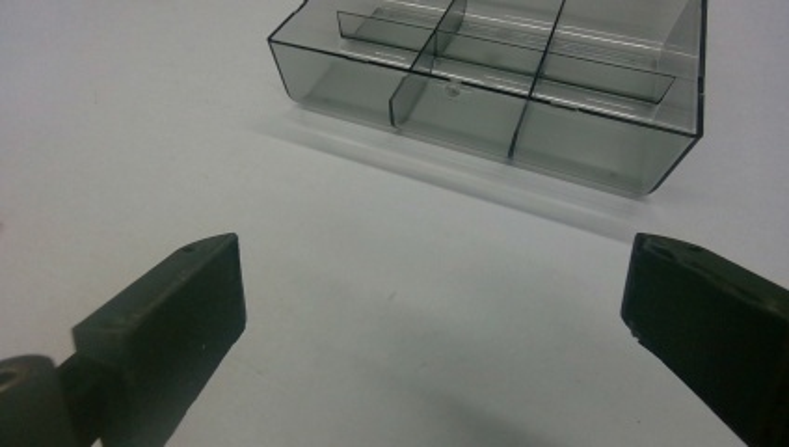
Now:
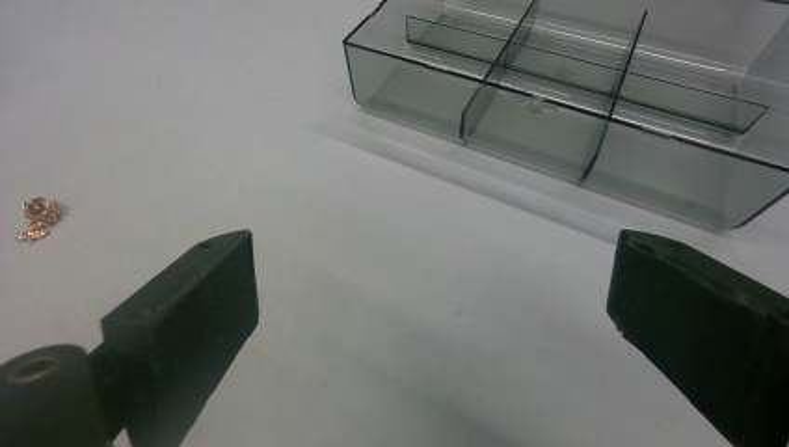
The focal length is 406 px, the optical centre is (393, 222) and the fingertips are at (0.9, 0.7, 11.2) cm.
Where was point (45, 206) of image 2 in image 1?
out of view
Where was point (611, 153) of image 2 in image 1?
[536, 131]
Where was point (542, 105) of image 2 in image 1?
[460, 88]
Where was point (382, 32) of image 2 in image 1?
[311, 28]
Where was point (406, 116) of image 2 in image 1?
[342, 109]
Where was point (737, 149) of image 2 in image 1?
[654, 119]
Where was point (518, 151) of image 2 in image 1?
[449, 135]
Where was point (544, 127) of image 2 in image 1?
[472, 111]
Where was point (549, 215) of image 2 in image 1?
[483, 194]
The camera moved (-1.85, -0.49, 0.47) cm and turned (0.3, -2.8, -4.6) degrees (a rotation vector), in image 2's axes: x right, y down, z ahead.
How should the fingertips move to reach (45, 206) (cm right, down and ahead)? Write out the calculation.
Match in image 1: out of view, so can't triangulate
Depth ≈ 19.0 cm
Right of the camera ≈ -16.5 cm
Down from the camera ≈ -0.8 cm
From the fingertips = (right, down, depth) − fingertips = (-16.5, -0.8, 19.0) − (0.9, 0.7, 11.2) = (-17.4, -1.5, 7.8) cm
Between the fingers? no
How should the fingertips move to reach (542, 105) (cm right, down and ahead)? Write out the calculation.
Match in image 1: (460, 88)
Lens distortion: small
Corrected for the turn = (460, 88) rotated by (-0.3, 2.8, 4.6) degrees = (491, 96)
Shift in x = 491 − 542 = -51 px
Pixels from centre = 491 − 393 = 98 px
Depth = (focal length × move right − pixels from centre × move ahead) ÷ shift = (406 × (-1.85) − 98 × 0.47) ÷ (-51) = (-751.1 − 46.06) ÷ (-51) = -797.16 ÷ (-51) = 15.6 cm
Right of the camera = (x − centre x) × depth ÷ focal length = (542 − 393) × 15.6 ÷ 406 = 5.7 cm
Down from the camera = (y − centre y) × depth ÷ focal length = (105 − 222) × 15.6 ÷ 406 = -4.5 cm
From the fingertips = (right, down, depth) − fingertips = (5.7, -4.5, 15.6) − (0.9, 0.7, 11.2) = (4.8, -5.2, 4.4) cm
Between the fingers? no
